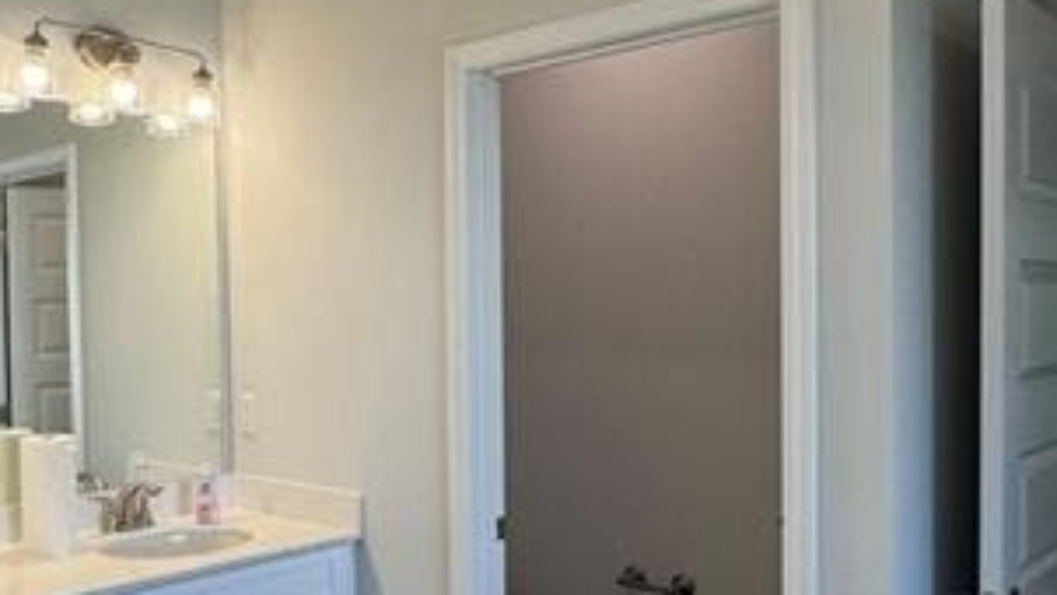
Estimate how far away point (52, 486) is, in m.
2.785
